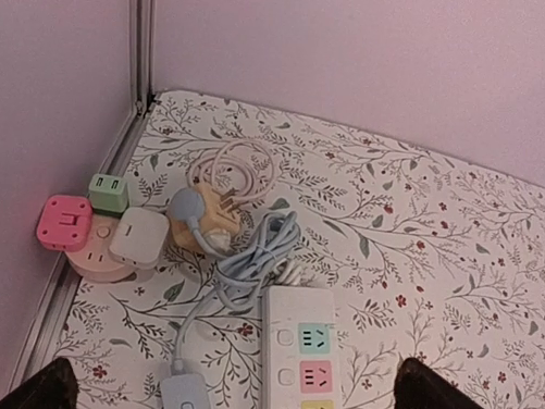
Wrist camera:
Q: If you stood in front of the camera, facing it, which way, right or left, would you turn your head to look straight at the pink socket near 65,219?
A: right
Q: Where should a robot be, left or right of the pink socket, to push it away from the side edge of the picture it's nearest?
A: left
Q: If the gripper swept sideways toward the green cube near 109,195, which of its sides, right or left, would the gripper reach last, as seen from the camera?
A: left
